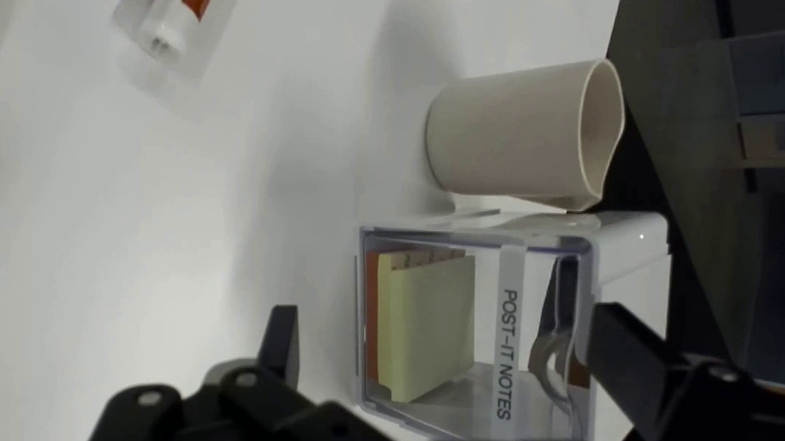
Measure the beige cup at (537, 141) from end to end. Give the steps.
Physical span ≈ 12.3 cm
Opposite edges: (429, 158), (623, 129)
Span in the image = √((623 − 429)² + (158 − 129)²) = 196 px
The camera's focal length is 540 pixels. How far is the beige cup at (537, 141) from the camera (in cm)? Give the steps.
Depth = focal length × physical span ÷ span in the image = 540 × 12.3 ÷ 196 = 33.9 cm
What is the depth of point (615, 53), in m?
2.704
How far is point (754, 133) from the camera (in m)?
4.541
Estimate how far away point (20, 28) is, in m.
0.182
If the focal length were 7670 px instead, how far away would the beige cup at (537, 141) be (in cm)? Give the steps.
Depth = focal length × physical span ÷ span in the image = 7670 × 12.3 ÷ 196 = 481.3 cm
